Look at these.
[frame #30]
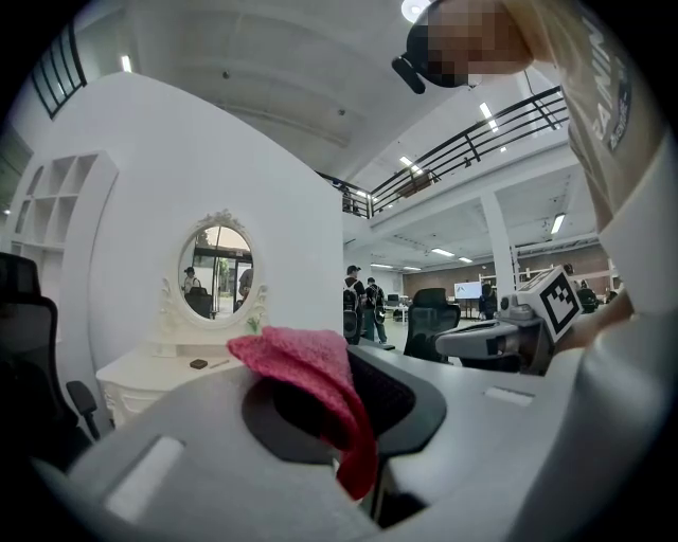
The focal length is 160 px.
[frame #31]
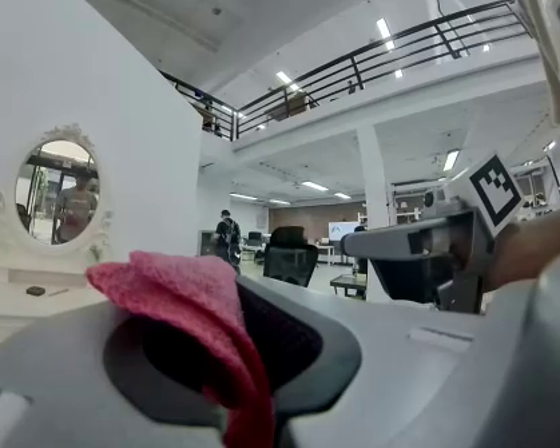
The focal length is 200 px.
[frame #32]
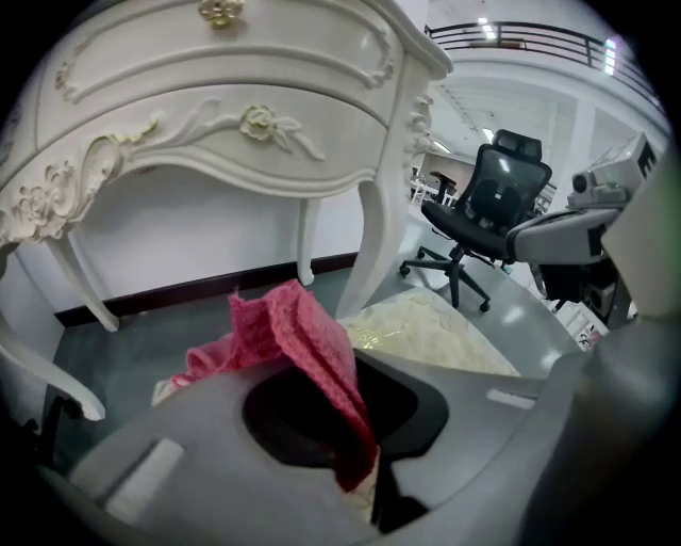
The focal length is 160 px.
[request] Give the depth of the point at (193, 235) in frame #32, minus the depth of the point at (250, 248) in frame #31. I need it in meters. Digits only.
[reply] -6.39
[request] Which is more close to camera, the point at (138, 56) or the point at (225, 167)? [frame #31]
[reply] point at (138, 56)
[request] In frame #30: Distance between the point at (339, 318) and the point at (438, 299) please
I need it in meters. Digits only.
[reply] 0.93
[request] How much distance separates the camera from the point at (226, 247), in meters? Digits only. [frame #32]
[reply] 0.54
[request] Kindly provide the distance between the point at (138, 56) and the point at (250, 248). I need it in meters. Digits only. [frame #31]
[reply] 6.26
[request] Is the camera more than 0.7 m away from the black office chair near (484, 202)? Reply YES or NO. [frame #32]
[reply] YES
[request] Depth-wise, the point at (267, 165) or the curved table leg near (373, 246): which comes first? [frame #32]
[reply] point at (267, 165)
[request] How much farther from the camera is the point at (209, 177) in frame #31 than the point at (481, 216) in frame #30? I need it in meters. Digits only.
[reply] 2.66
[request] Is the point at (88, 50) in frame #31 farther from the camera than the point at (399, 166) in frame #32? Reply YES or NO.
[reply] YES
